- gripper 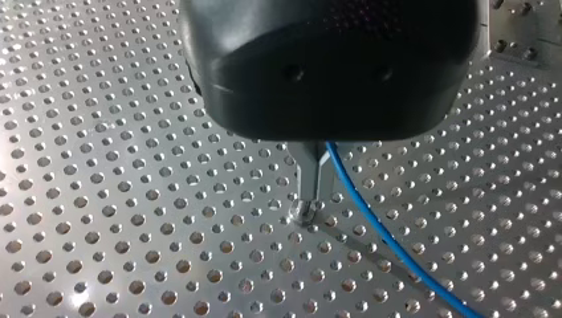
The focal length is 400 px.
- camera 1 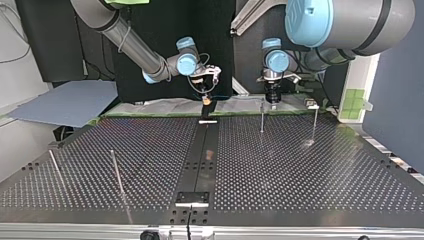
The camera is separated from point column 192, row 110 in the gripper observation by 32 cm.
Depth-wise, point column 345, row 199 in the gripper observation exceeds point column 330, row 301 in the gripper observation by 4 cm.
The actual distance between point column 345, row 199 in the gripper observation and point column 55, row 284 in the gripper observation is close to 19 cm.
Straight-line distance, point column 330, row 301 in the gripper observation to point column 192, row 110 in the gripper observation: 18 cm.
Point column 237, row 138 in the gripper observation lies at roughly 31 cm from the camera.
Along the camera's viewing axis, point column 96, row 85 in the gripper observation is 32 cm out.
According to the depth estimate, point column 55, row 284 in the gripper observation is 23 cm from the camera.
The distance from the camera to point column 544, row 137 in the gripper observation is 34 cm.
